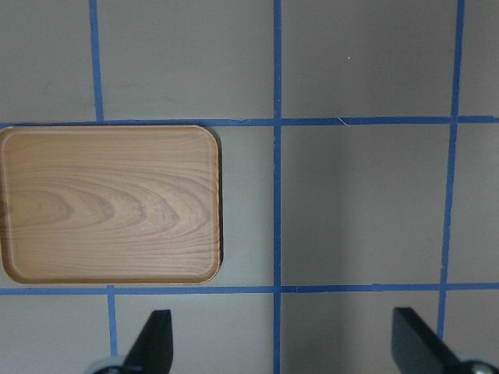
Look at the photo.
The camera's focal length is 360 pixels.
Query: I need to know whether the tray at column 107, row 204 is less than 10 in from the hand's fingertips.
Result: No
